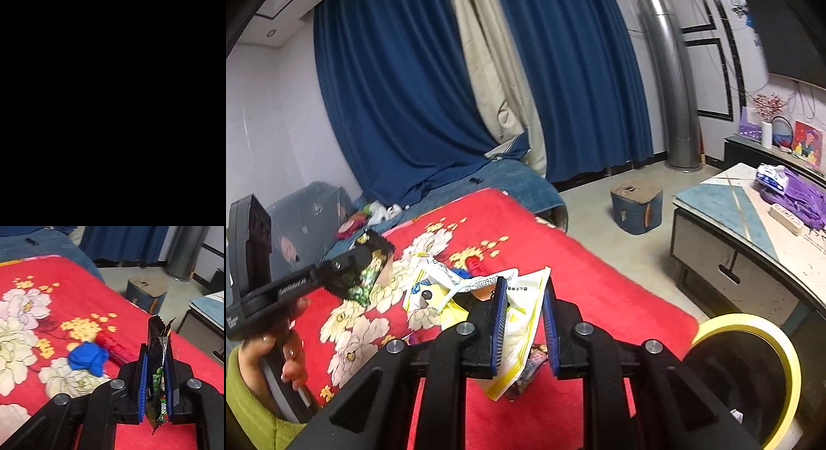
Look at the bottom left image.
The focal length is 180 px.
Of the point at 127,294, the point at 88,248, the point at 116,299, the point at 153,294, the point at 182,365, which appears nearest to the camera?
the point at 182,365

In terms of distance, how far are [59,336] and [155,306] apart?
117.1 centimetres

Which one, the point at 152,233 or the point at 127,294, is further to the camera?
the point at 152,233

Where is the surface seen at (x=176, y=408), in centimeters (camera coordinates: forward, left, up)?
(7.0, -2.5, -3.1)

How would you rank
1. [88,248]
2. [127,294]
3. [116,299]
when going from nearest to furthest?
[116,299], [127,294], [88,248]

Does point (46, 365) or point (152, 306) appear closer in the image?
point (46, 365)

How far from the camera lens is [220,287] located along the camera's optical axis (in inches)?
67.76

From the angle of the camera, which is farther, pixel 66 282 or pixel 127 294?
pixel 127 294

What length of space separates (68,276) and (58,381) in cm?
34.4

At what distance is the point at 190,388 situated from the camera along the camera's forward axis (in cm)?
7.3

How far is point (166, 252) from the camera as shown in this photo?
7.573 feet

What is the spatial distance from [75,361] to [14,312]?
0.623 feet

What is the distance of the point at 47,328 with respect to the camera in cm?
35.2

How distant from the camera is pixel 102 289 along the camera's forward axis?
492 mm

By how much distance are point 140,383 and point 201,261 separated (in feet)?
8.866

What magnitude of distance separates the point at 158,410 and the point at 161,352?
0.115 ft

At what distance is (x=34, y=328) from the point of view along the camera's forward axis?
342mm

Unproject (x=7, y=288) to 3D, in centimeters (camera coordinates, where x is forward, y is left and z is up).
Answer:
(40.0, 27.8, 11.1)

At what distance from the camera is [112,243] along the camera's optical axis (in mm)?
1800

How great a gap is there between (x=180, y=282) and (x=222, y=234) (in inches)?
36.20

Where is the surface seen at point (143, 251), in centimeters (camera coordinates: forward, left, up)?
(208.6, -37.2, 109.2)

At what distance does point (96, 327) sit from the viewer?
0.378 meters

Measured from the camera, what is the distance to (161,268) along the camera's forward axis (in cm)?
242.0
